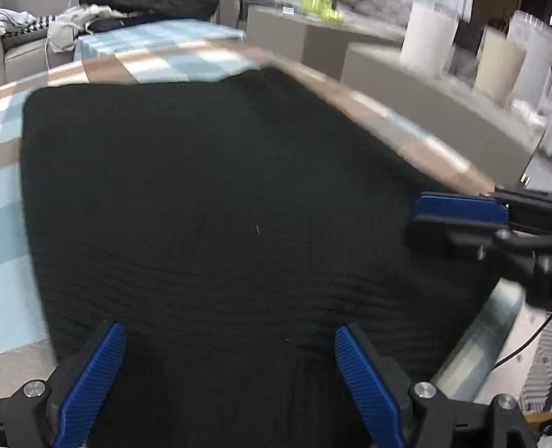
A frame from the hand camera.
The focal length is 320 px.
Q1. How far off is the spot at <418, 353> from whoever took this picture?
A1. It's 15 centimeters away.

Q2. Are the camera and the spot at <163, 64> separated by more than 100 centimeters?
A2. no

Q3. Give the depth of the spot at <65, 430> relative to the camera.
A3. The depth is 5 centimeters.

Q4. If you measured straight from the spot at <65, 430> to the spot at <452, 364> with a ruler, what would you get?
A4. 20 centimeters or so.

Q5. The spot at <175, 30> or the spot at <241, 15>: which one is nearer the camera?
A5. Going with the spot at <175, 30>.

Q6. Please report the distance between the lens and the spot at <452, 364>.
A6. It's roughly 16 centimeters from the lens.

Q7. For this image, determine the depth of the spot at <11, 141>.
A7. It's roughly 27 centimeters from the lens.

